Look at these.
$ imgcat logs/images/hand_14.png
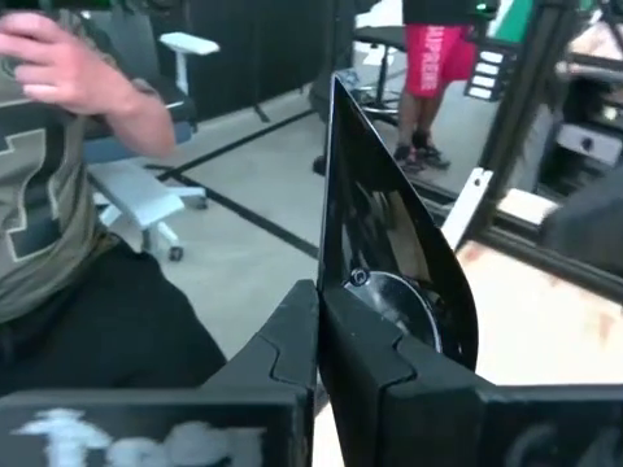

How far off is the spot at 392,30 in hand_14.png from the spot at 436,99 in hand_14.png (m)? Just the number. 0.75
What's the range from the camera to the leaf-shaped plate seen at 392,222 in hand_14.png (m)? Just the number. 0.13
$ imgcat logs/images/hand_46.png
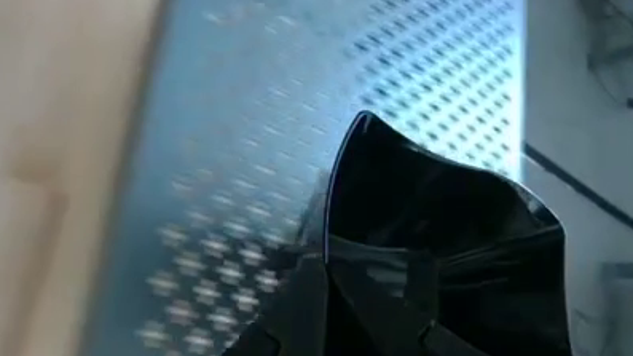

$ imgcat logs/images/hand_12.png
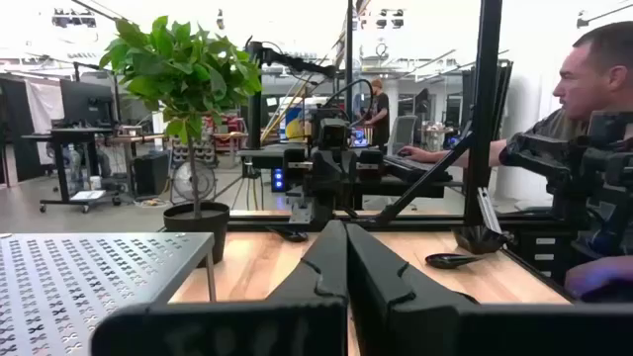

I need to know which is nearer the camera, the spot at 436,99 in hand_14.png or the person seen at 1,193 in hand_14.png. person seen at 1,193 in hand_14.png
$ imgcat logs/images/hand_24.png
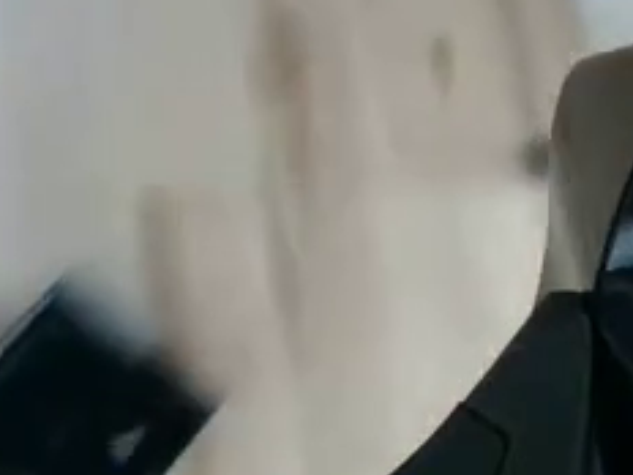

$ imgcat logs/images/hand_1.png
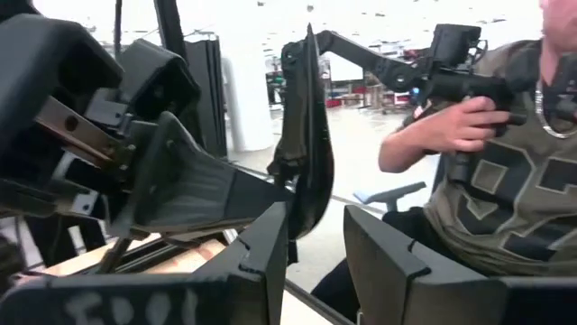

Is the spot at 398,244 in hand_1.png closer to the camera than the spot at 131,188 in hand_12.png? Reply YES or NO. YES
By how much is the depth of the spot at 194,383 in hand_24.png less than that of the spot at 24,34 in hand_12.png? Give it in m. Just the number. 3.96
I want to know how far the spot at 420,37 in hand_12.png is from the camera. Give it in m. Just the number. 4.48
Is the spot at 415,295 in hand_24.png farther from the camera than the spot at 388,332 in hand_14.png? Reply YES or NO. YES
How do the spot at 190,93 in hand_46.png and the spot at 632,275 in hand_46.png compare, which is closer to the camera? spot at 190,93 in hand_46.png
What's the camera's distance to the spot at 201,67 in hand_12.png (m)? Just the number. 0.48
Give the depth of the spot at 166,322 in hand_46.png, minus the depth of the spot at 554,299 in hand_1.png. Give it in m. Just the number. 0.12
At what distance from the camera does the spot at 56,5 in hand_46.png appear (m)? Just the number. 0.30
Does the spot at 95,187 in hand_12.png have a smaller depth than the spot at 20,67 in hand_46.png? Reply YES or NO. NO
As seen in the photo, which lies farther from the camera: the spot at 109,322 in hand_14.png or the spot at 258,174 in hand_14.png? spot at 258,174 in hand_14.png
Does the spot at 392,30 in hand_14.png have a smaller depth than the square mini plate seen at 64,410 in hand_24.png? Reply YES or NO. NO
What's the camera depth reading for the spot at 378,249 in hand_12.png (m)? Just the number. 0.08
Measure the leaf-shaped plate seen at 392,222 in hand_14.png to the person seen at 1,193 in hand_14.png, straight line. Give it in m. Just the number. 0.63
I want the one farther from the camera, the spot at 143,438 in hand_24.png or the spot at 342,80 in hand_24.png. spot at 342,80 in hand_24.png
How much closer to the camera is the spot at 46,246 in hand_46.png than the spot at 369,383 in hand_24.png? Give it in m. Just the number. 0.06
